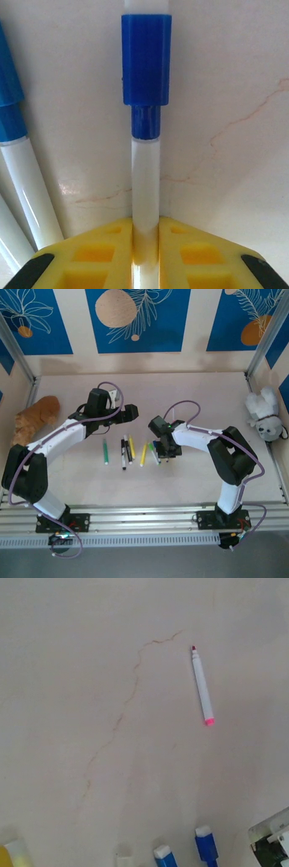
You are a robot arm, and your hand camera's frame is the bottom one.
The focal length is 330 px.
* **depth reading for the pink-tipped pen @ <202, 686>:** 0.346 metres
* **the pink-tipped pen @ <202, 686> horizontal side vs hand:** right
